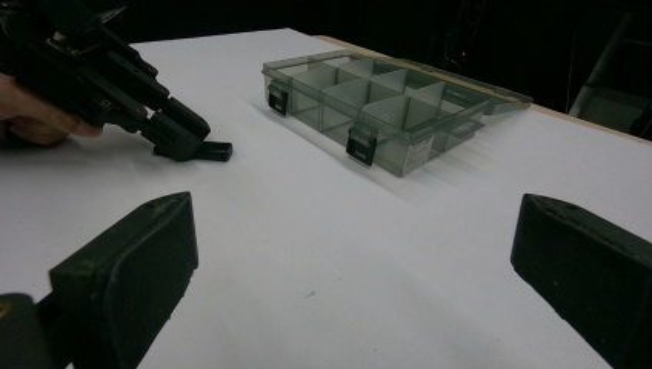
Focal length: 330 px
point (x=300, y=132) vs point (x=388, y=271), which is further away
It would be point (x=300, y=132).
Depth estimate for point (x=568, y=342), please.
It's about 16 centimetres away.
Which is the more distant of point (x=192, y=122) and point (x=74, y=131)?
Point (x=192, y=122) is further away.
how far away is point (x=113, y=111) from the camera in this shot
Estimated at 22 centimetres.
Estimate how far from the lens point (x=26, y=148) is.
It's about 26 centimetres away.
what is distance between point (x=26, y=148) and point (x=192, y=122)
My estimate is 14 centimetres.
